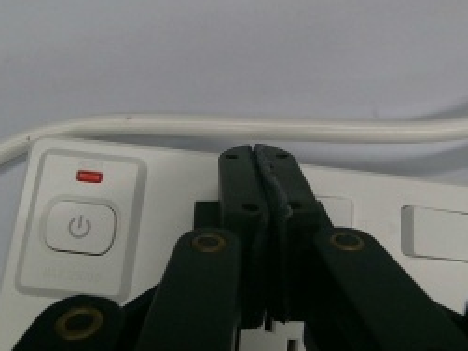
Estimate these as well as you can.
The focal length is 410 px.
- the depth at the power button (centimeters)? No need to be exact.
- 11 cm
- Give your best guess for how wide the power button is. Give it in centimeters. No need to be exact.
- 2 cm
